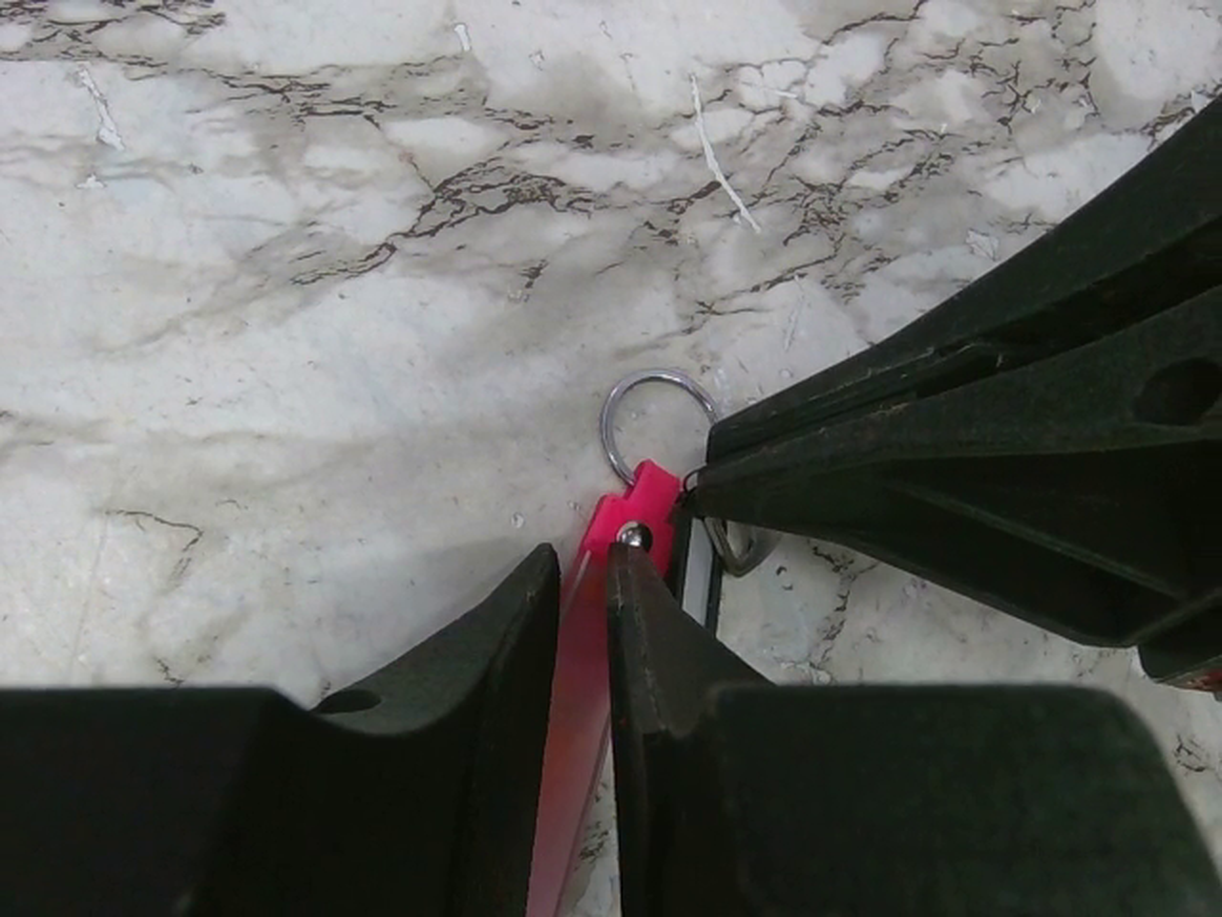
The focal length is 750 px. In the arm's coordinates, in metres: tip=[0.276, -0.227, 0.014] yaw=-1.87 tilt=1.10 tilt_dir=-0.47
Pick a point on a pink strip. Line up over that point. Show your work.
Pink strip: at (646, 501)
Where the gripper would land: (579, 562)
Offset right in the image ≈ 0.015 m
Offset up in the image ≈ 0.013 m
Image right, in the arm's axes = (cos(yaw), sin(yaw)) = (cos(-1.87), sin(-1.87)) = (-0.295, -0.956)
Image up, in the arm's axes = (-sin(yaw), cos(yaw)) = (0.956, -0.295)
Move = offset right · image right + offset up · image up = 0.015 · (-0.295, -0.956) + 0.013 · (0.956, -0.295) = (0.008, -0.018) m
New position = tip + move = (0.276, -0.227) + (0.008, -0.018) = (0.284, -0.245) m
Distance to move = √(0.008² + (-0.018)²) = 0.01970 m
Lined up already (within 0.02 m)? 0.01970 < 0.02, so yes
